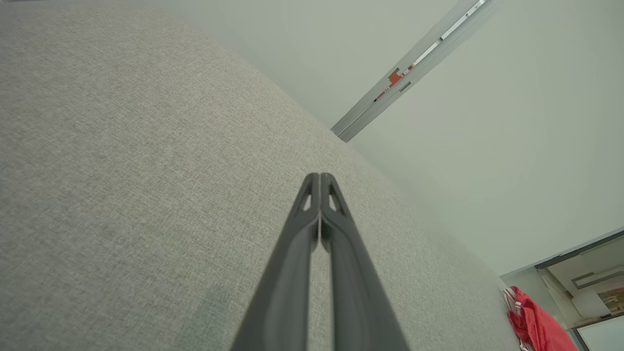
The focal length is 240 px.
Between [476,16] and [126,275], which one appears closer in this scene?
[126,275]

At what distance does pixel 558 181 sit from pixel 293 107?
914 mm

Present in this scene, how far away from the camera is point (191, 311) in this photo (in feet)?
0.466

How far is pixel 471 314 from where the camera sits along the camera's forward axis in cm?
35.1

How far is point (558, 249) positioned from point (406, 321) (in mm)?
1089

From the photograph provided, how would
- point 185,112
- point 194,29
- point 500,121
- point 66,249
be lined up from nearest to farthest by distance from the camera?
1. point 66,249
2. point 185,112
3. point 194,29
4. point 500,121

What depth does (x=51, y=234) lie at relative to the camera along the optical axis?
12.1 cm

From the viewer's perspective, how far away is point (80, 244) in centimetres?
12.7

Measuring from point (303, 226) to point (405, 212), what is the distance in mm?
395

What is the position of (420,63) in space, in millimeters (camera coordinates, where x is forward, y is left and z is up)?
(626, -292, 279)

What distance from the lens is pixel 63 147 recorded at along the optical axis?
14.7cm

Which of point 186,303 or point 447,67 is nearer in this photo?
point 186,303

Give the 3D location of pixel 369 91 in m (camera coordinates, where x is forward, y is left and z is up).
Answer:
(0.688, -0.170, 0.223)

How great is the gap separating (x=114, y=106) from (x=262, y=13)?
55.9cm

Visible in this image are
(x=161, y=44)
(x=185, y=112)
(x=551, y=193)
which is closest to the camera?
(x=185, y=112)

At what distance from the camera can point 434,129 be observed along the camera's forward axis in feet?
2.345

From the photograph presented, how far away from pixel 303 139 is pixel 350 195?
10.2 cm

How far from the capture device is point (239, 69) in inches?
14.04

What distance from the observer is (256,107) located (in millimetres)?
315

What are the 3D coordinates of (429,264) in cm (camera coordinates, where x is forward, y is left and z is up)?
(35.7, -18.0, -14.7)

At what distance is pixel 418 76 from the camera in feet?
2.114

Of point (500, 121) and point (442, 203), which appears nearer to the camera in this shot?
point (500, 121)

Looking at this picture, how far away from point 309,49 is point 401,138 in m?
0.385
